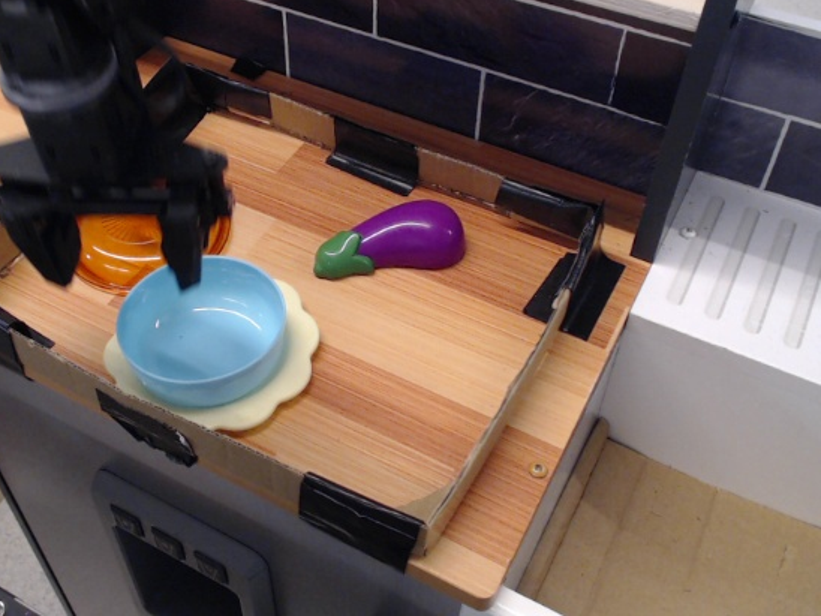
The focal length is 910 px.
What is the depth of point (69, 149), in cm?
32.6
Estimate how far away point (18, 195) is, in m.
0.356
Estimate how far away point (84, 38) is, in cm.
29.6
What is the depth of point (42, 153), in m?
0.329
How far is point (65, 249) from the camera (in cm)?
38.8
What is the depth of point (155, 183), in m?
0.341
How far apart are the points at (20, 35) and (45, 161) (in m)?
0.057
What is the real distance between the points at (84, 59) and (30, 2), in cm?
2.6
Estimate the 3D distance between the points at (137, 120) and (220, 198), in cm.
4.4
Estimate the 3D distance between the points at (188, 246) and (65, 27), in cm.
10.5
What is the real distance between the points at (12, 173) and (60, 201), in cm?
2.2
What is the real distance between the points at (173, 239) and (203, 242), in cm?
1.2
